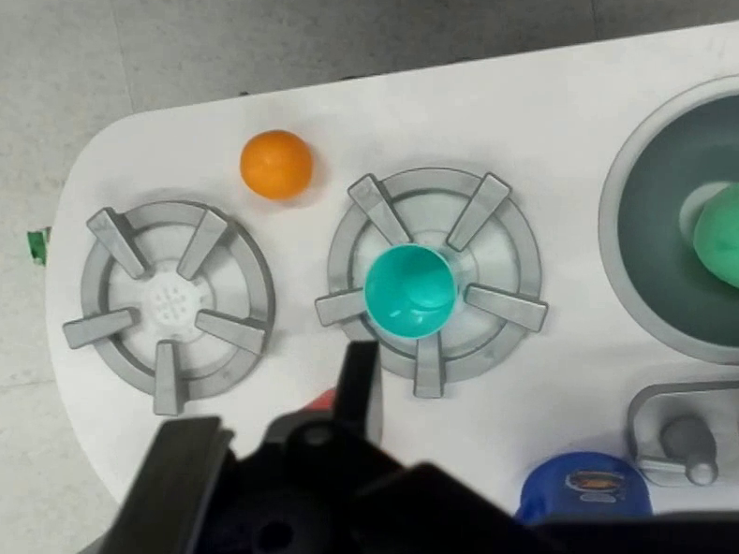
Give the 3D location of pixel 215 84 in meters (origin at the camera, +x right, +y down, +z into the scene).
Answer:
(-0.232, -0.295, 1.100)

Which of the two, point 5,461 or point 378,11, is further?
point 5,461

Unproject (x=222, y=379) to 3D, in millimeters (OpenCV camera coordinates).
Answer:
(-97, 69, 472)

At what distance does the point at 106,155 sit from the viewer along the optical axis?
493 mm

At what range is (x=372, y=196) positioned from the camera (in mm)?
432

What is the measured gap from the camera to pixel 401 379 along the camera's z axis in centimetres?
44.1

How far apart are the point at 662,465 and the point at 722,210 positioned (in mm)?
153

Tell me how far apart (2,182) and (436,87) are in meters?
1.010

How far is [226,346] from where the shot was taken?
474 millimetres

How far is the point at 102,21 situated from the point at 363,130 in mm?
859

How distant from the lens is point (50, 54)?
116.6 centimetres

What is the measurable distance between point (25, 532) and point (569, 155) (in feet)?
4.082

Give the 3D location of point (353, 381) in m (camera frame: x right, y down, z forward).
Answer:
(-0.003, 0.021, 0.136)

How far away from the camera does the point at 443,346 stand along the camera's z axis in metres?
0.425

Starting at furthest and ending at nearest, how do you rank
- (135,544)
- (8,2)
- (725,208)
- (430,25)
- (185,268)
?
(8,2) > (430,25) > (185,268) > (725,208) > (135,544)

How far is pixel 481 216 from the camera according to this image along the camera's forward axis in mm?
409

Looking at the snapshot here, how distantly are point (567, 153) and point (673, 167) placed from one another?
0.209 feet

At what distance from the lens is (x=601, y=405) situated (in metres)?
0.409

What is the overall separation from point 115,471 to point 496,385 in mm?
281

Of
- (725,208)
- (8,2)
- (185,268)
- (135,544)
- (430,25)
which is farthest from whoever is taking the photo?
(8,2)

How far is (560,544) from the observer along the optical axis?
8.1cm

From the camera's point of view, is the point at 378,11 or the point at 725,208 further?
the point at 378,11

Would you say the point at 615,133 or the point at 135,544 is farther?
the point at 615,133
